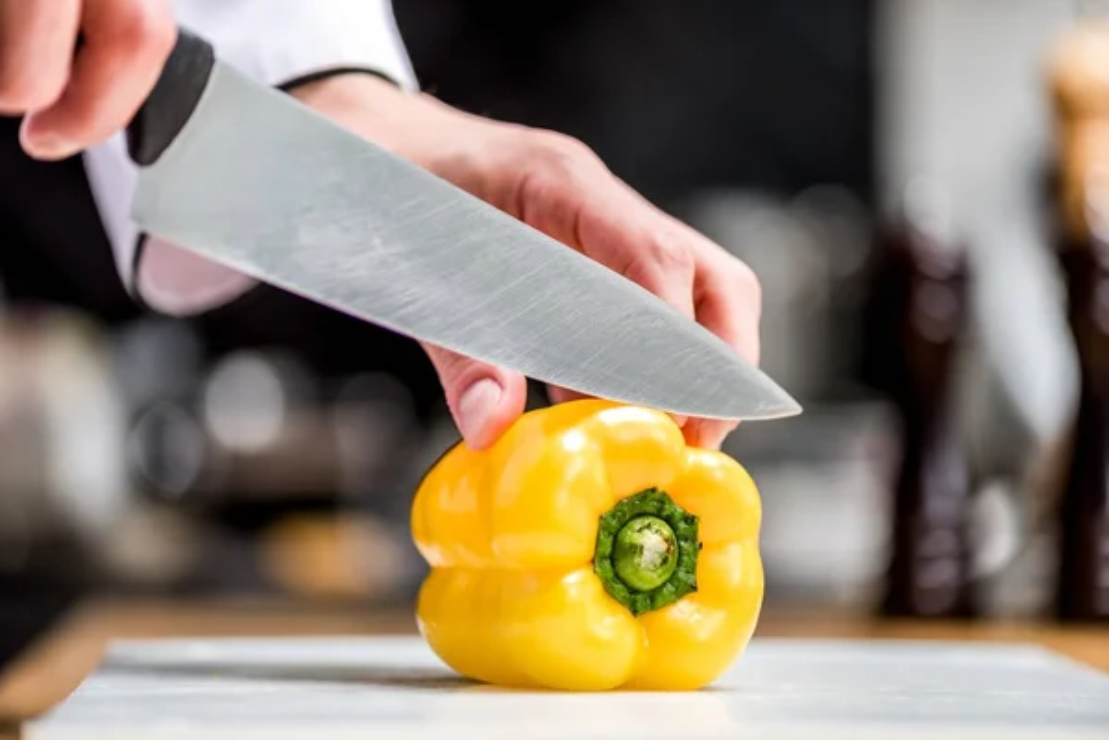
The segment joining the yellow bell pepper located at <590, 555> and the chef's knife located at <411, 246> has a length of 10 cm.
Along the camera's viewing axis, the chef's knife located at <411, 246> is 74 cm out.
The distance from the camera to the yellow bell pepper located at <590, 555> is 76 cm.
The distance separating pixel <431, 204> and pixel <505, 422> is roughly 7 cm.
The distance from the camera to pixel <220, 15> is 96 cm.
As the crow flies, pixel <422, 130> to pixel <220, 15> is 15 cm.
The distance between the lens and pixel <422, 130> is 84 cm.
